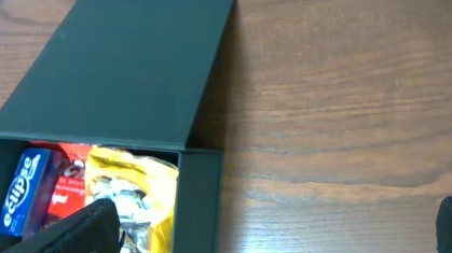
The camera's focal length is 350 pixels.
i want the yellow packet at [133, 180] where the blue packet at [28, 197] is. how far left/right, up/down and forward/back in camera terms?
Left 106 mm, down 22 mm and forward 27 mm.
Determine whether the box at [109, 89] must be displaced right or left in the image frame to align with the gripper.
Right.
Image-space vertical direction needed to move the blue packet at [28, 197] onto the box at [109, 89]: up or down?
Up.
